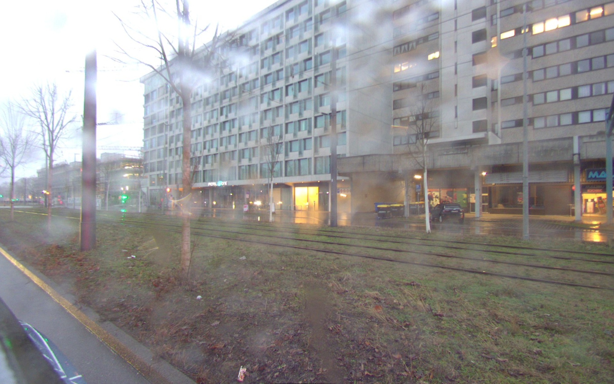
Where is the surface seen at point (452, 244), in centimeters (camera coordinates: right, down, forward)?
(473, 163, 1006)

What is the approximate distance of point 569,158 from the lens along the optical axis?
25.5 meters

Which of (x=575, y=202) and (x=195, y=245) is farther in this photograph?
(x=575, y=202)

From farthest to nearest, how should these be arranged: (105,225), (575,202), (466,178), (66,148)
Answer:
1. (466,178)
2. (575,202)
3. (105,225)
4. (66,148)

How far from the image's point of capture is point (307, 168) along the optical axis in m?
45.4

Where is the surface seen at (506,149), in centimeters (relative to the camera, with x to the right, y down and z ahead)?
(1812, -356, 2833)

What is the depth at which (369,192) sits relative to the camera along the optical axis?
4368 centimetres

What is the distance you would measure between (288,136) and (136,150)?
21536 millimetres

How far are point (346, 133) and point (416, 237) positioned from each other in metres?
30.4

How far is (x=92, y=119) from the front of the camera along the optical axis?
8.60m

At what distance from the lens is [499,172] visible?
34.8m

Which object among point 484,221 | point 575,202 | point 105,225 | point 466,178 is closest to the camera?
point 105,225

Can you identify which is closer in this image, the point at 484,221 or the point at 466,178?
the point at 484,221

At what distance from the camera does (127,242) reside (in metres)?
10.7

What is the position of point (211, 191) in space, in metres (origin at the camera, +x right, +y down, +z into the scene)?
(-18.53, 0.10, 65.12)

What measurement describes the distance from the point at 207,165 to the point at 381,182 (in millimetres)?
34458

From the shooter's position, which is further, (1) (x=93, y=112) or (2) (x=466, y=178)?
(2) (x=466, y=178)

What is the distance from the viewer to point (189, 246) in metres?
9.56

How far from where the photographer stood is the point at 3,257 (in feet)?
26.3

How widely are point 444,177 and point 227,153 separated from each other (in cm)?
3692

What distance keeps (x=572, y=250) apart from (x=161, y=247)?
38.5 ft

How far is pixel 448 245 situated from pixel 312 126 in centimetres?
3660

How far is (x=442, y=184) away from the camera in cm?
3868
